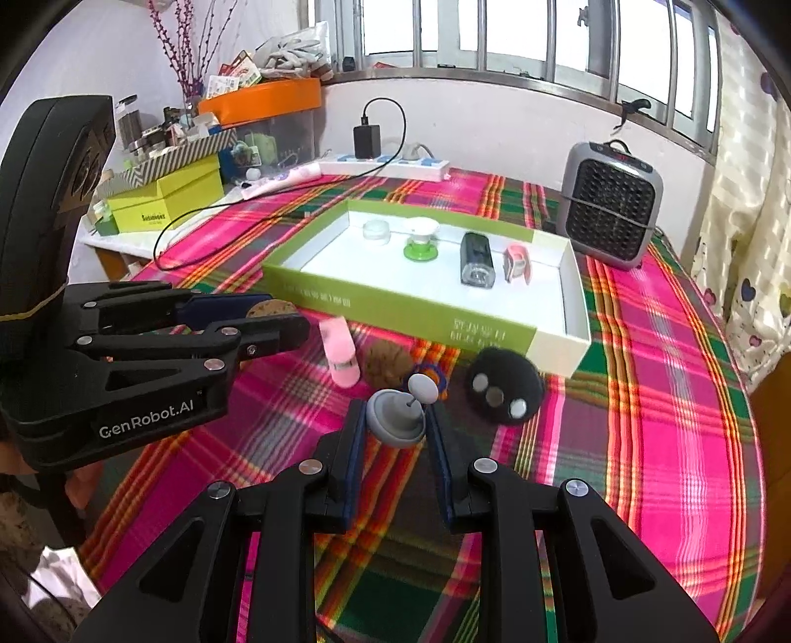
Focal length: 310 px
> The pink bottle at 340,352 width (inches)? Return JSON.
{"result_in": 0.7}
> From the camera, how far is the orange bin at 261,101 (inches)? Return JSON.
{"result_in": 16.5}
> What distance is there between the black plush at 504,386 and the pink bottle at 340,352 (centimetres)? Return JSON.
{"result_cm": 9.3}
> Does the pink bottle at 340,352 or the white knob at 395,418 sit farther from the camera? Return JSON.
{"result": "pink bottle"}
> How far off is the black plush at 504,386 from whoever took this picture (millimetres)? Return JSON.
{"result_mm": 156}
